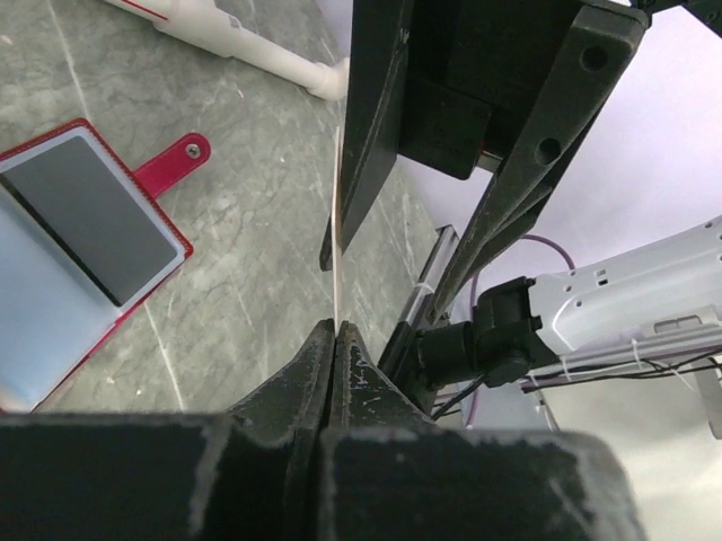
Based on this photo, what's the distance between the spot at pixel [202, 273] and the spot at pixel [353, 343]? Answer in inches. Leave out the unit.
9.6

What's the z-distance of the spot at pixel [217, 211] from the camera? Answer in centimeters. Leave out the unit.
36.5

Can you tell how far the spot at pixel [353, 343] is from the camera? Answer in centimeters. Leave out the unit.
11.8

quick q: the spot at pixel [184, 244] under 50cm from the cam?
Yes.

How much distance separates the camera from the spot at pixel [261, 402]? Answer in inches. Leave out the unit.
3.3

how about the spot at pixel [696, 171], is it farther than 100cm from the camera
No.

